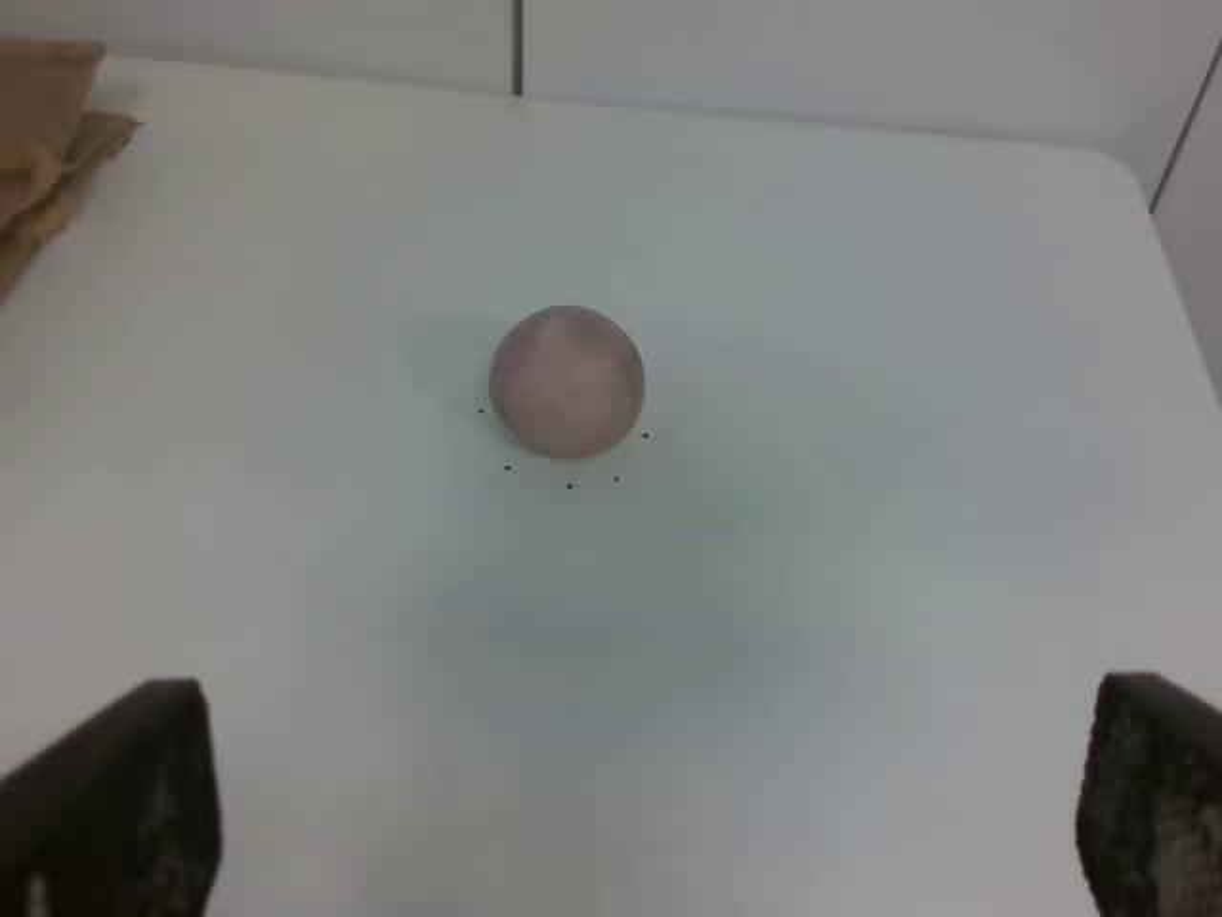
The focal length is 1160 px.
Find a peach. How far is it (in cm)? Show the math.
Pixel: (568, 379)
Opposite edges: (513, 328), (624, 439)
Size in pixels = √((624 - 513)² + (439 - 328)²) = 157 px
Actual size ≈ 6.6 cm
Distance from the camera = focal length · actual size / size in pixels = 1160 · 6.6 / 157 = 48.8 cm
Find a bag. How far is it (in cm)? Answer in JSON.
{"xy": [48, 134], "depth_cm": 61.4}
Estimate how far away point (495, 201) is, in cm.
64.7
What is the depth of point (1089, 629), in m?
0.471
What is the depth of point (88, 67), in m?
0.645
